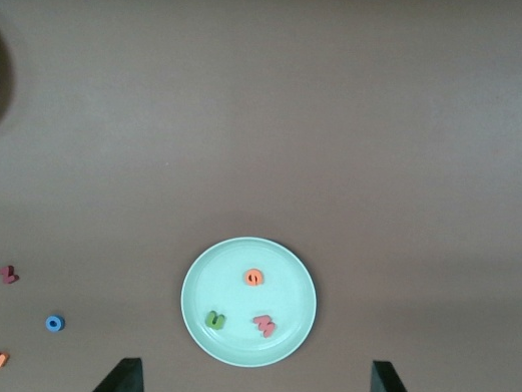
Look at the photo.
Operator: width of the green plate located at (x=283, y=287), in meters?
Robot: About 0.199 meters, judging by the image.
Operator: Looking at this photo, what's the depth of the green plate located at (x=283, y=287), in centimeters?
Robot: The camera is 58.1 centimeters from the green plate located at (x=283, y=287).
